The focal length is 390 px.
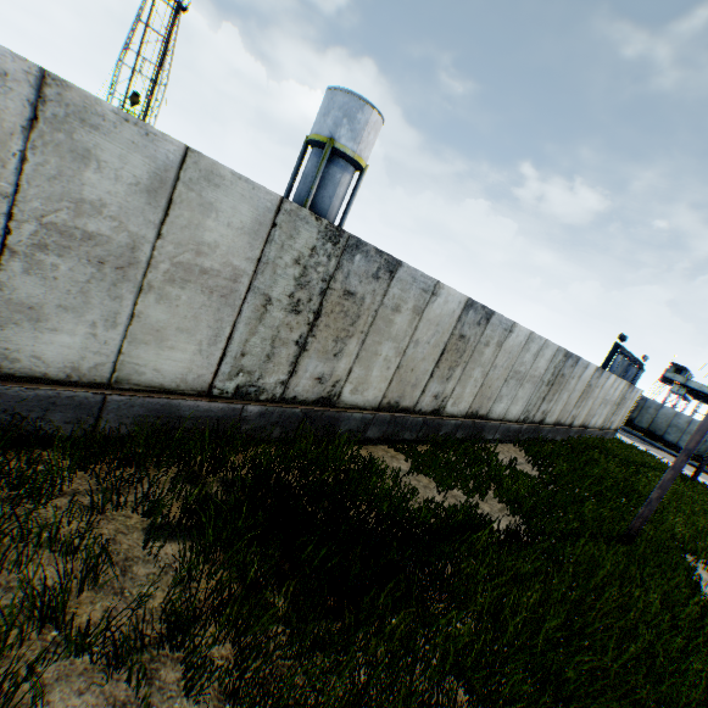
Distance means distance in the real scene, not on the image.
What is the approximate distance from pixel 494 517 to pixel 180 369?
6.54 m

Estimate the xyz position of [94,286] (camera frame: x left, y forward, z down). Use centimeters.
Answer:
(277, 425, -72)

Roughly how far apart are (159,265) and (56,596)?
3220mm

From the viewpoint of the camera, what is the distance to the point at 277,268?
5424mm

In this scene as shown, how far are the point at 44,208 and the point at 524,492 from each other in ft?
31.7

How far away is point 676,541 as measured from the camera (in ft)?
35.2

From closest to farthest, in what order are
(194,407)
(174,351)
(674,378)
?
(174,351) → (194,407) → (674,378)

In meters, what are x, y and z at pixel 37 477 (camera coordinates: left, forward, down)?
(3.04, 3.85, 1.18)

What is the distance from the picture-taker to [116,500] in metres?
4.40

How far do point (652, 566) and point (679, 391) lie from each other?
44.7m

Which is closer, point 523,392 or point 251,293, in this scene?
point 251,293

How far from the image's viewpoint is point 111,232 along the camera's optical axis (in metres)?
4.12

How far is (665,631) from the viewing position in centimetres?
569

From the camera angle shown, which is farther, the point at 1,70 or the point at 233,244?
the point at 233,244

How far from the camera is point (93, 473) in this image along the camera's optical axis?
4.45 metres

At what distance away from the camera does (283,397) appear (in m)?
6.51

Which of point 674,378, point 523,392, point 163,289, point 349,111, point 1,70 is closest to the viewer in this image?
point 1,70

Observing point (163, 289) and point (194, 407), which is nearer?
point (163, 289)

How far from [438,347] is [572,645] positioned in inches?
213

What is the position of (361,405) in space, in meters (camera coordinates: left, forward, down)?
(-0.16, 7.82, 1.02)

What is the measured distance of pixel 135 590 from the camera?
11.7 feet

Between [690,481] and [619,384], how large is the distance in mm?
7433

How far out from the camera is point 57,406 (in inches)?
178
